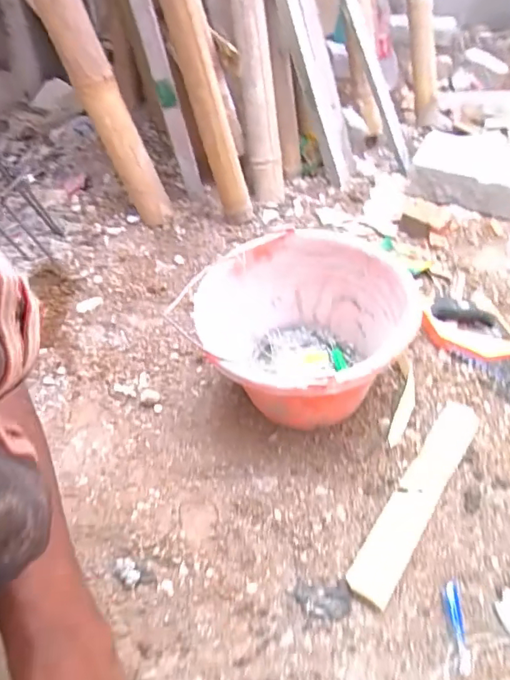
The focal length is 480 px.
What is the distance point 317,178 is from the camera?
3.303 feet

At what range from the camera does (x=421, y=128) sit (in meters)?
1.130

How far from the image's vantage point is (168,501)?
52.6 cm

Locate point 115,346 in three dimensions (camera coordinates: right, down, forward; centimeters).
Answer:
(-19.9, 1.0, 69.8)

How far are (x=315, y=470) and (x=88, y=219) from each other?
0.644 metres

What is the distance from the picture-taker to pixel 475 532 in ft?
1.587

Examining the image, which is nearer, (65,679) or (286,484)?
(65,679)

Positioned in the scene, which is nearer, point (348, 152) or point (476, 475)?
point (476, 475)

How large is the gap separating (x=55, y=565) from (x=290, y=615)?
0.875 ft

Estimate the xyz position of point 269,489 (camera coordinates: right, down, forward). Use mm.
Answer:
(16, 164, 531)

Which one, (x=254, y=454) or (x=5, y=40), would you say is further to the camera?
(x=5, y=40)

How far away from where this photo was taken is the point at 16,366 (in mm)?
177

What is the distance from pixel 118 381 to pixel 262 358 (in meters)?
0.196

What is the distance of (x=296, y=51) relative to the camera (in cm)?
90.5

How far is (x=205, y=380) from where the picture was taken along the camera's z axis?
25.83 inches

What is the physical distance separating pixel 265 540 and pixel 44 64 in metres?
1.609

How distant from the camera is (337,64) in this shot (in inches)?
52.81

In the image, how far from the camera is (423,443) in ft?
1.828

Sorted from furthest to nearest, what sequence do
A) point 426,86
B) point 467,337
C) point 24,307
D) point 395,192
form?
point 426,86, point 395,192, point 467,337, point 24,307

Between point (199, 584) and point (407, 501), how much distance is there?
8.91 inches

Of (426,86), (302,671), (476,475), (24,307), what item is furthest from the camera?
(426,86)

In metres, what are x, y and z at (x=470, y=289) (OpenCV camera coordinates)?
(0.345, -0.080, 0.766)

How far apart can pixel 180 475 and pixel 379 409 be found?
252 millimetres
